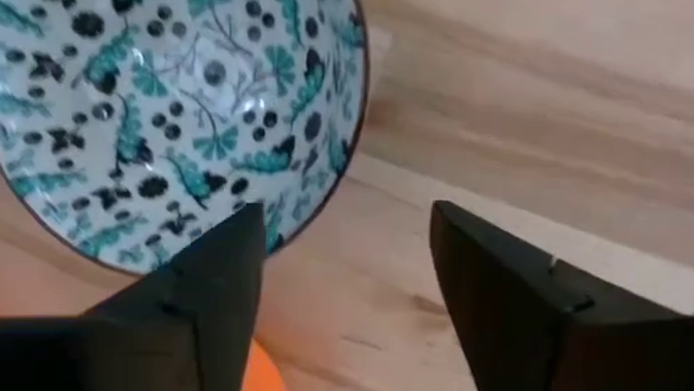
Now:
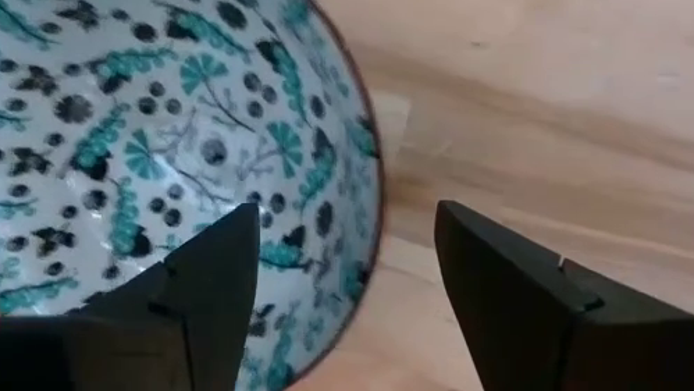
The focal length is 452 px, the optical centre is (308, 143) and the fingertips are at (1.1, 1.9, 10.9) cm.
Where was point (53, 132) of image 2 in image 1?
[69, 44]
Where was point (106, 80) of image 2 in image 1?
out of view
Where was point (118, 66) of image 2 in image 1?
out of view
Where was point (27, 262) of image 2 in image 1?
[41, 155]
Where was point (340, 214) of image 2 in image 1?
[326, 119]
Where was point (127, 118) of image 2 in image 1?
[135, 39]
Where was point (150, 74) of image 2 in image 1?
out of view
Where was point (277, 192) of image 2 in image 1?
[270, 110]
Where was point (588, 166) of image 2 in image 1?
[536, 95]
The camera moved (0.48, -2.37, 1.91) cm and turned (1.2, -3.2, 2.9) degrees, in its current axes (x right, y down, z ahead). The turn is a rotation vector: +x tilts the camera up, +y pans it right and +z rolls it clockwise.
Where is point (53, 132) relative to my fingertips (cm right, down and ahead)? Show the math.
Same point in image 1: (69, 44)
Lens distortion: small
With the camera's turn undone = (69, 44) rotated by (-1.2, 3.2, -2.9) degrees = (97, 68)
Parallax in y = 68 − 132 = -64 px
Pixels from centre = 68 − 143 = -75 px
Depth = (focal length × move down − pixels from centre × move ahead) ÷ parallax = (452 × (-2.37) − (-75) × 1.91) ÷ (-64) = (-1071.24 − (-143.25)) ÷ (-64) = -927.99 ÷ (-64) = 14.5 cm
Right of the camera = (x − centre x) × depth ÷ focal length = (53 − 308) × 14.5 ÷ 452 = -8.2 cm
Down from the camera = (y − centre y) × depth ÷ focal length = (132 − 143) × 14.5 ÷ 452 = -0.4 cm
From the fingertips = (right, down, depth) − fingertips = (-8.2, -0.4, 14.5) − (1.1, 1.9, 10.9) = (-9.3, -2.3, 3.6) cm
Between the fingers? no
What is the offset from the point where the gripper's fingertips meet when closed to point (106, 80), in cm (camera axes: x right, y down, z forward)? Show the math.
Same point in image 1: out of view, so can't triangulate
Depth ≈ 14.4 cm
Right of the camera = (x − centre x) × depth ÷ focal length = (106 − 308) × 14.4 ÷ 452 = -6.4 cm
Down from the camera = (y − centre y) × depth ÷ focal length = (80 − 143) × 14.4 ÷ 452 = -2.0 cm
From the fingertips = (right, down, depth) − fingertips = (-6.4, -2.0, 14.4) − (1.1, 1.9, 10.9) = (-7.5, -3.9, 3.5) cm
Between the fingers? no
